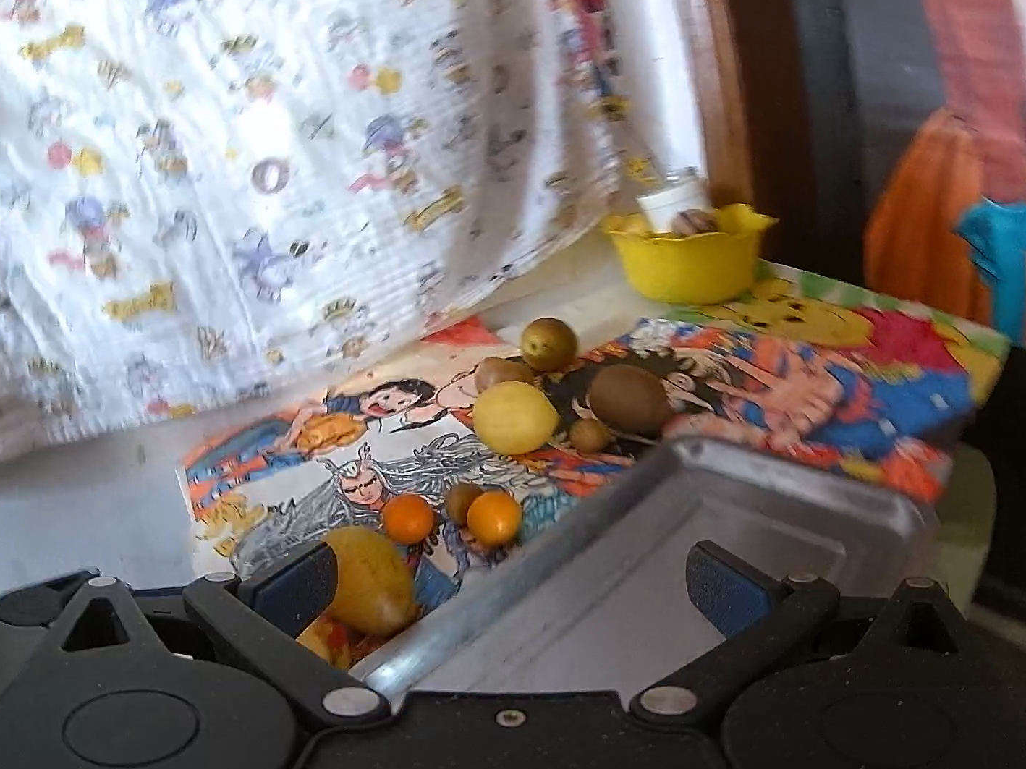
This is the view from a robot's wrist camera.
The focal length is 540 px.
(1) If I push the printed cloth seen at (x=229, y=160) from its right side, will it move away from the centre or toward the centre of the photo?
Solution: Away from the centre.
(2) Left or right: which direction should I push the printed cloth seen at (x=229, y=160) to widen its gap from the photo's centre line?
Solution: Left.
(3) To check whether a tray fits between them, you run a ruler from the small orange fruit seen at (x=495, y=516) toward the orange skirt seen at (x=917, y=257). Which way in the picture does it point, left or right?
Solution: Right.
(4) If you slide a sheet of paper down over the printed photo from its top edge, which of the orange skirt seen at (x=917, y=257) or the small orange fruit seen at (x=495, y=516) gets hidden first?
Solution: The orange skirt.
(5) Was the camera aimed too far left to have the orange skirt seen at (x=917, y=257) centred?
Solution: Yes.
